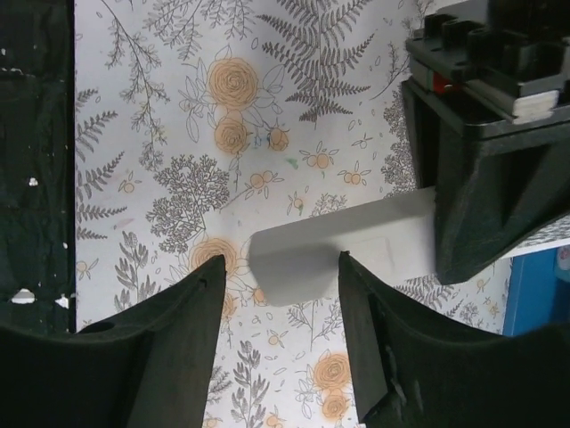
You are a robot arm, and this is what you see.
I'd like to know the distance between the point at 398,109 and the point at 426,77. (in meters) Leave out the unit. Answer: 0.213
Camera distance of the point at 398,109? (in meters) Leave out the unit. Answer: 0.318
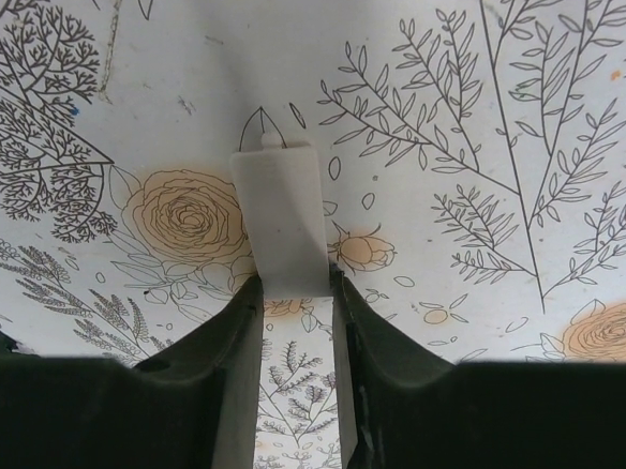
I'd like to know the distance between the point at 288,331 and the point at 232,41. (in meters) Leave out the unit. Answer: 0.113
Camera distance of the point at 343,148? (in meters) Leave out the unit. Answer: 0.113
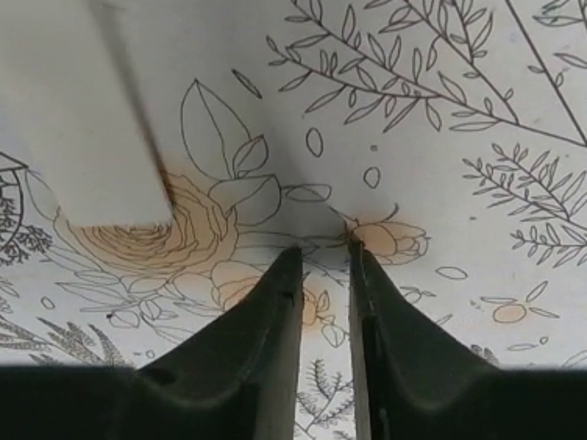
I'd like to know the distance between the point at 461,49 and the point at 63,333. (in meters) Leave out the unit. Answer: 0.138
Camera distance of the point at 458,270? (in meters) Leave out the unit. Answer: 0.152
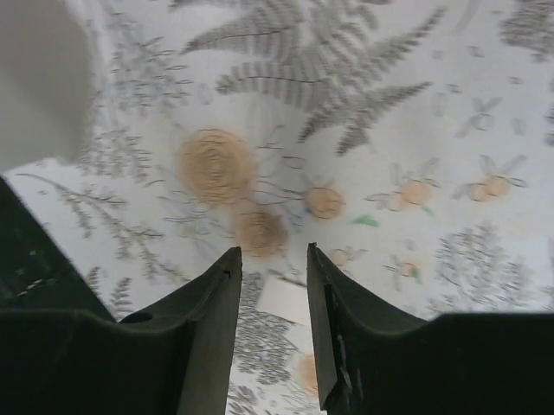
I'd like to know the distance between the point at 259,84 and the point at 293,368. (in meters) Leave out the unit. Answer: 0.170
Camera distance of the point at 293,368? (in meters) Leave out the unit. Answer: 0.215
